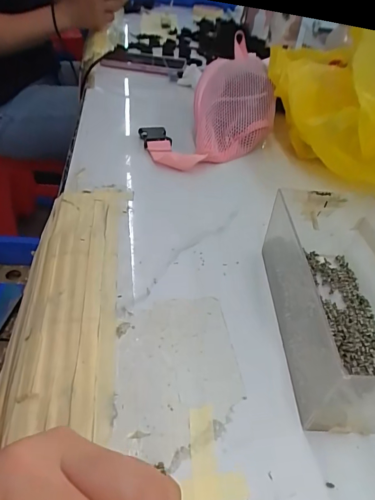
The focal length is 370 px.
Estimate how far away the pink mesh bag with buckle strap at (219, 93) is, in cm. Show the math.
Edge pixels: (259, 57), (169, 168)
True size ≈ 19.2 cm
Size in pixels = sqrt((259 - 169)^2 + (168 - 57)^2) = 143 px
Distance = focal length * true size / size in pixels = 370 * 19.2 / 143 = 49.7 cm
